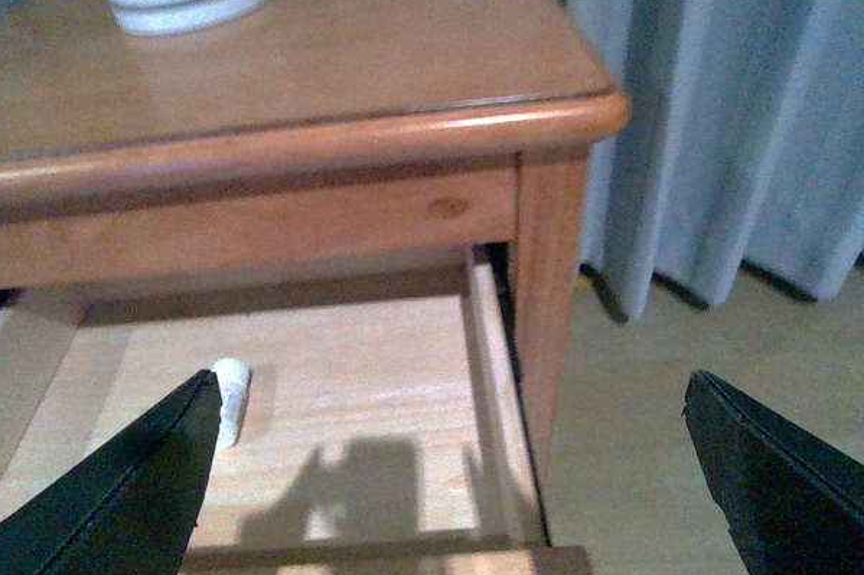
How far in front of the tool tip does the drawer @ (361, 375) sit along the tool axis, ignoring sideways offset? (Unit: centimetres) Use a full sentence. The approach-axis offset between the TCP and the drawer @ (361, 375) is 25.3 centimetres.
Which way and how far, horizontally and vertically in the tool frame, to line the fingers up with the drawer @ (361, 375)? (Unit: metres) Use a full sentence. To center the drawer @ (361, 375) on the tool axis, the gripper moves 0.040 metres left and 0.216 metres down.
